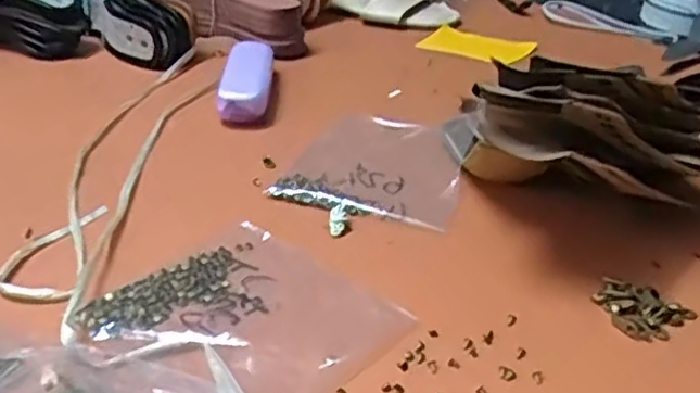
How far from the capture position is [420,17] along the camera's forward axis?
0.873 meters

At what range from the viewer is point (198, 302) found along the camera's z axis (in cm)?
44.6

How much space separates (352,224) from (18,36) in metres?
0.464

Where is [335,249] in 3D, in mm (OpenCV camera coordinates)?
(-10, 36, 496)

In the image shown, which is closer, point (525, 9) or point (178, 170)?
point (178, 170)

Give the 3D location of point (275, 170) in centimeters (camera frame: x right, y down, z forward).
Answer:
(-6.1, -2.1, 58.5)

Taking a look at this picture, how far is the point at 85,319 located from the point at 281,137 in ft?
0.870

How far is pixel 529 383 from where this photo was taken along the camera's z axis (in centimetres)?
39.8

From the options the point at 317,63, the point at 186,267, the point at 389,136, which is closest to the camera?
the point at 186,267

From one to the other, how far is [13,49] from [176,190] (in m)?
0.348

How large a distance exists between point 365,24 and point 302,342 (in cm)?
55.2

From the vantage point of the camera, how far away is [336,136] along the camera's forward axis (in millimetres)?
641

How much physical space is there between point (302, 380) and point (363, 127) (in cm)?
30.8

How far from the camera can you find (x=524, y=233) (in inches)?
20.72

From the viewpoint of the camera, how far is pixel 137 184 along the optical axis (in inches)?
22.04

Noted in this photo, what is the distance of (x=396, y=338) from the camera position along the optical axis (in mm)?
423

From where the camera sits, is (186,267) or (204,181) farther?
(204,181)

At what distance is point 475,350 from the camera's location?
41.8cm

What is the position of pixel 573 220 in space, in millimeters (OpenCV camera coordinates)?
(167, 18, 541)

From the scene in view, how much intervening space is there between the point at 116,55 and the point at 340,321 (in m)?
0.472

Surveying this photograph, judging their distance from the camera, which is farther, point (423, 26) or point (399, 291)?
point (423, 26)

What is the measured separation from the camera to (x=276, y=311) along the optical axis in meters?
0.440

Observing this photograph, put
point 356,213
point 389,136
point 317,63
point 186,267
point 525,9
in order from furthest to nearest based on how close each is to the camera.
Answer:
point 525,9 > point 317,63 > point 389,136 > point 356,213 > point 186,267
